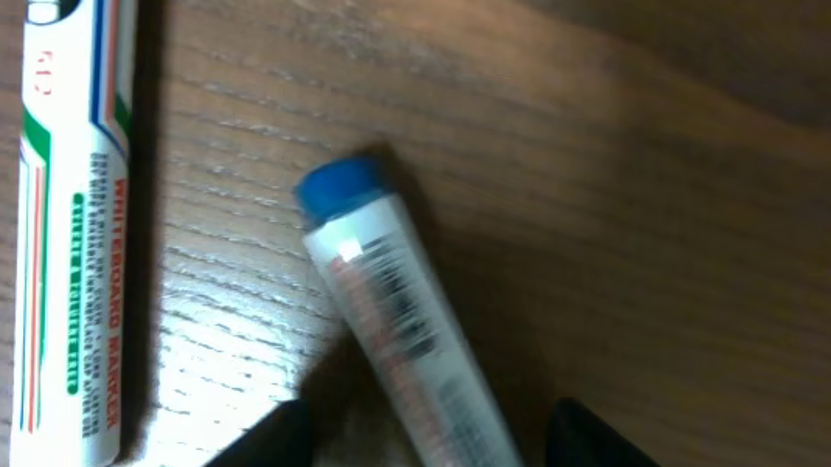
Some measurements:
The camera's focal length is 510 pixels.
The side of the image the white marker at pixel (79, 24) must move toward to reach the blue-capped marker at pixel (362, 244) is the right.
Vertical direction of the white marker at pixel (79, 24) from the blue-capped marker at pixel (362, 244) in the frame: up
